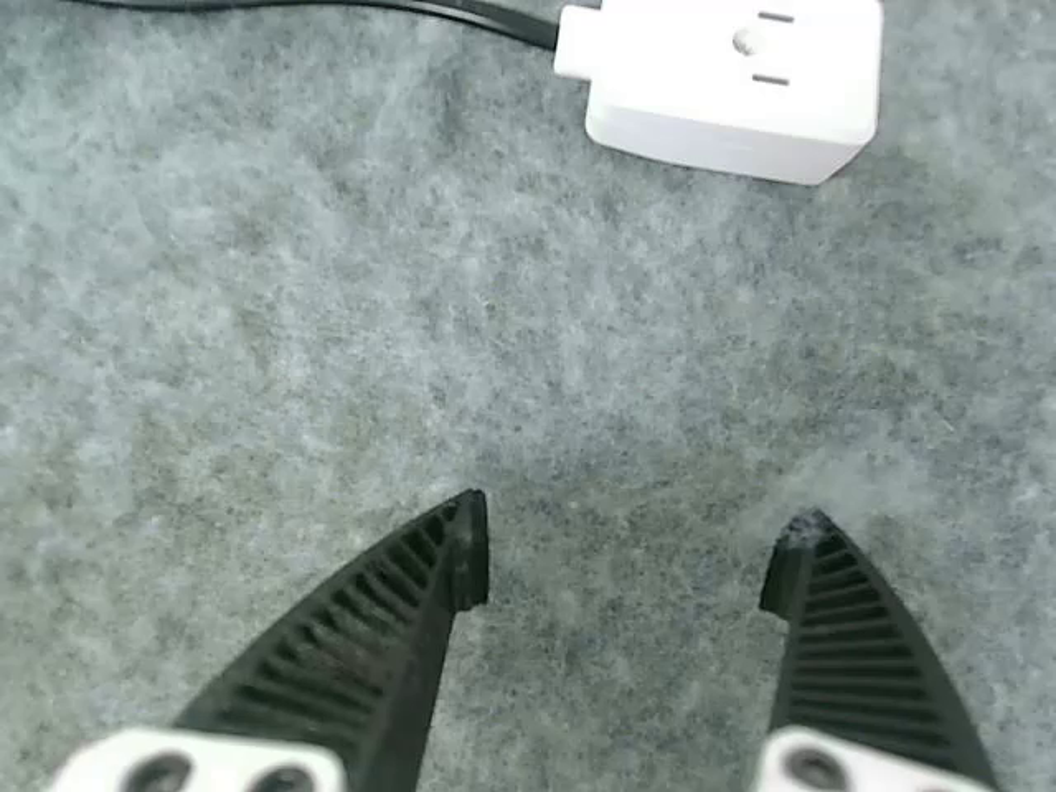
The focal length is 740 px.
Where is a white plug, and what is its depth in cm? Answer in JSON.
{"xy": [761, 89], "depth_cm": 12.5}
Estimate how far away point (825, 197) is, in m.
0.15
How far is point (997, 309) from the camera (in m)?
0.15
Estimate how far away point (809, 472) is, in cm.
14.1
